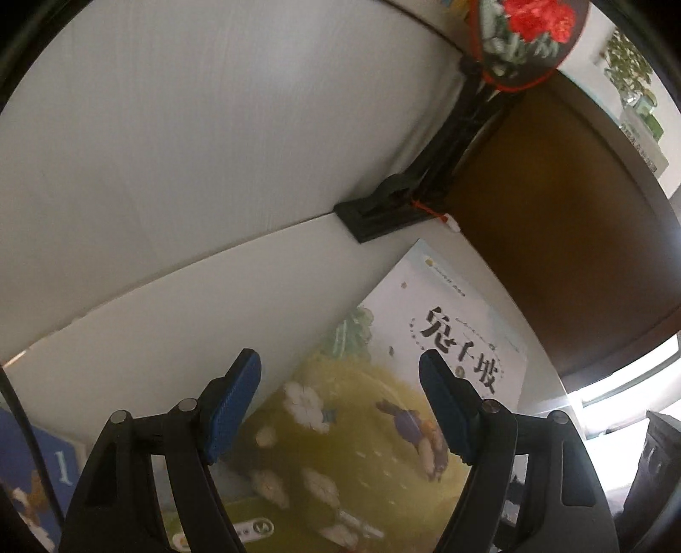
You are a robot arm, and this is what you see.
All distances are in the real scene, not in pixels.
How far do you reckon pixel (464,425) is from pixel (236,83)?
Answer: Roughly 0.162 m.
What distance separates pixel (263,424) from the camera?
Answer: Roughly 0.108 m.
how far away is pixel (158,203) from the camera in this shot
Answer: Roughly 0.115 m.
Relative to the camera, is pixel (464,425) nearer than pixel (133,387)?
Answer: Yes.
How far into the scene is pixel (179,332), counting from the camera?
Answer: Roughly 0.123 m.
Range to pixel (285,469)?
Answer: Roughly 0.102 m.
